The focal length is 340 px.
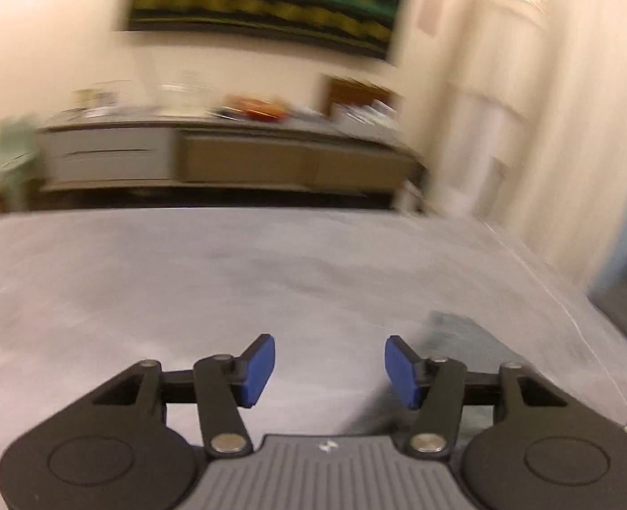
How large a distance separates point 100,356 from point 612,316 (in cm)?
129.8

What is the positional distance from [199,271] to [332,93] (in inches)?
60.04

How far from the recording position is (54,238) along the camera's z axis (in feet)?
1.476

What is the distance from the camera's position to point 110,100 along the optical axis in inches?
51.34

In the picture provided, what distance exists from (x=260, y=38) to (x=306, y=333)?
1.596m

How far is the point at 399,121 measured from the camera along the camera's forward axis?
1.919m

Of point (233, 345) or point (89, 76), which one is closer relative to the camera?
point (233, 345)

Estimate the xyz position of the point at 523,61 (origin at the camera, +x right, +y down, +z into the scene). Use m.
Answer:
(1.096, -1.053, 1.334)

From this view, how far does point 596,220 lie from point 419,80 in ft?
4.222

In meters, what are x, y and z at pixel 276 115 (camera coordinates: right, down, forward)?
(-0.176, -0.650, 1.489)

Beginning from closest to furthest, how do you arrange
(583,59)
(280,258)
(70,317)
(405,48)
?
(70,317)
(280,258)
(583,59)
(405,48)

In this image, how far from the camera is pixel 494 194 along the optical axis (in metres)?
1.854

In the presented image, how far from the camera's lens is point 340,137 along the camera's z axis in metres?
1.532

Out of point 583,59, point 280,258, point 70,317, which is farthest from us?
point 583,59

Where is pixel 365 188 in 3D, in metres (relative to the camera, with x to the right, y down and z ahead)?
(0.262, -0.335, 1.678)

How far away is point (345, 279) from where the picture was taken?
529 millimetres

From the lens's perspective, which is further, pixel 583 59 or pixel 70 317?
pixel 583 59

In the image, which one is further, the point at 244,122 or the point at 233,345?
the point at 244,122

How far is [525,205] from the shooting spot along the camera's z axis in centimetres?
166.6

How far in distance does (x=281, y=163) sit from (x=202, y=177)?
0.357 meters

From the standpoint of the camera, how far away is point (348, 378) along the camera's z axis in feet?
1.202

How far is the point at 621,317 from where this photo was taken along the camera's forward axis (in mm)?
760

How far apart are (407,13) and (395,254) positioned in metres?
1.663
